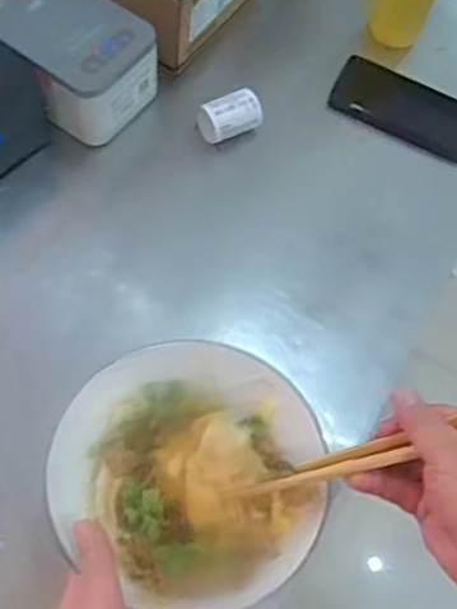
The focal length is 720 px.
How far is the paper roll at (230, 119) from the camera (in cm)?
74.2
